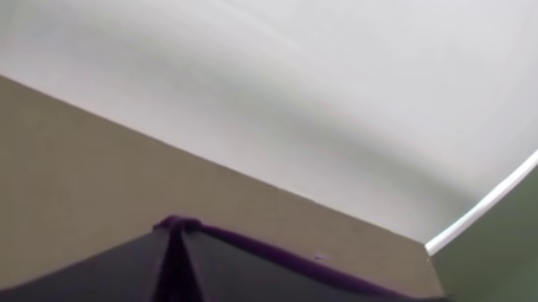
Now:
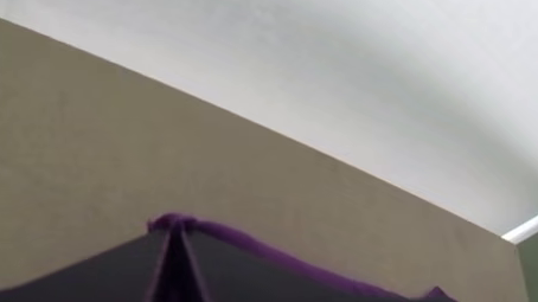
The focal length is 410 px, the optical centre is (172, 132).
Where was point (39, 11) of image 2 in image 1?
[27, 74]
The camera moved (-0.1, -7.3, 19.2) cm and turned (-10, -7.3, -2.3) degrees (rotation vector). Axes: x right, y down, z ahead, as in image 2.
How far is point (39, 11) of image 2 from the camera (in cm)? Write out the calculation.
Same point in image 1: (27, 74)
Lens distortion: too large to triangulate
Estimated depth ≈ 38.7 cm
